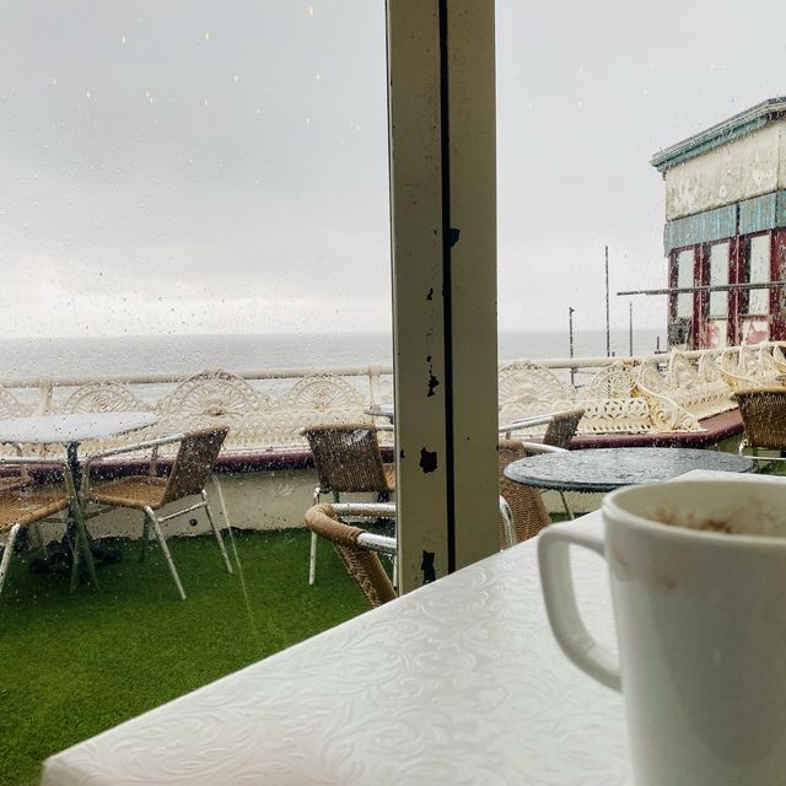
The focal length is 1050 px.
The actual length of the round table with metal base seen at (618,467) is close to 78 cm.
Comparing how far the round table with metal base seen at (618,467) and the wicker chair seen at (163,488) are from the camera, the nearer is the round table with metal base.
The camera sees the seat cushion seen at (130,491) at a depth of 456 cm.
